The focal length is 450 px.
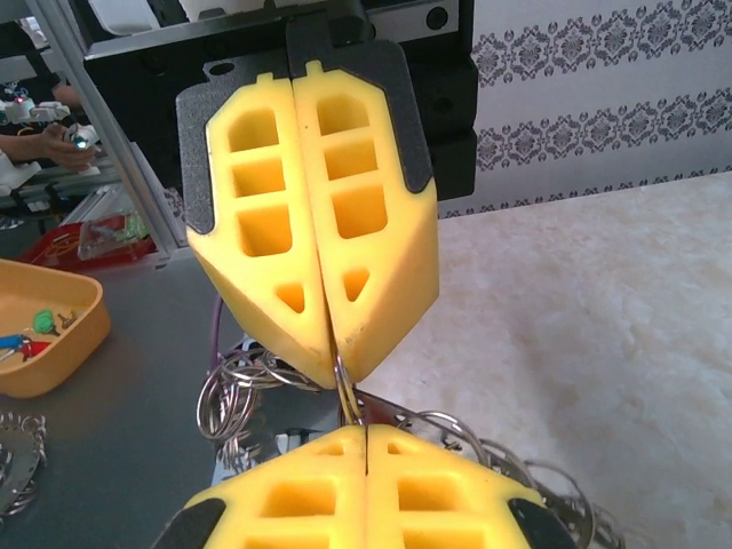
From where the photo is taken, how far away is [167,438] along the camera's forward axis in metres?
0.45

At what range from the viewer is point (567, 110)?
67.9cm

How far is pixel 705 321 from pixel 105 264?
0.84 meters

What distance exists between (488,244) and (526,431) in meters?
0.30

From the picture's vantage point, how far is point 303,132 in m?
0.09

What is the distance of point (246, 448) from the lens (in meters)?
0.43

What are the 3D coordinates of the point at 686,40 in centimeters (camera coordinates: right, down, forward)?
(45.4, -33.8, 63.0)

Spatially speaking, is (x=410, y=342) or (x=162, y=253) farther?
(x=162, y=253)

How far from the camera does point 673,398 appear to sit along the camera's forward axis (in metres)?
0.40

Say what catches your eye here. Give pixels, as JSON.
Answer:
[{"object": "keyring", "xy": [229, 400]}]

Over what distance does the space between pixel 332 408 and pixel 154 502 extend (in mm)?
179

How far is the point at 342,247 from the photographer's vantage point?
0.279ft

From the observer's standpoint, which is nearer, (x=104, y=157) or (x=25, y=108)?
(x=25, y=108)

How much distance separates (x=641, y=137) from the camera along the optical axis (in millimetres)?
713

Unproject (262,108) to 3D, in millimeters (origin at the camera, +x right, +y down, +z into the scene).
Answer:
(-22, -37, 96)

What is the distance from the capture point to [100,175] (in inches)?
42.31

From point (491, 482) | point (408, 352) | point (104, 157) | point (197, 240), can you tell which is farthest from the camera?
point (104, 157)

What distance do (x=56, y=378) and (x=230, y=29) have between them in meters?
0.56
